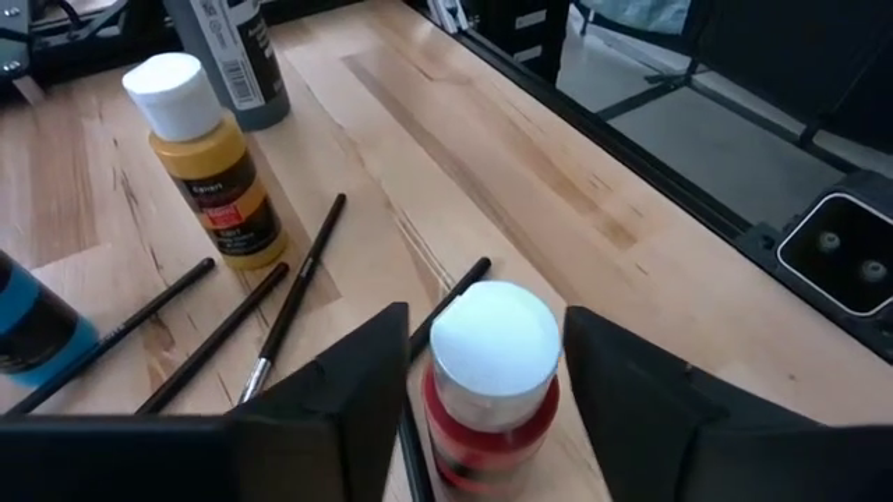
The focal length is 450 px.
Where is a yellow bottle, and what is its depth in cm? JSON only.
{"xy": [197, 140], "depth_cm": 18.1}
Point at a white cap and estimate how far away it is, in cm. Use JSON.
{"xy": [169, 88], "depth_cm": 16.4}
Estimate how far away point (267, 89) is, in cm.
29.8
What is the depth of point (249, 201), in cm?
21.0
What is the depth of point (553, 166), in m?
0.283
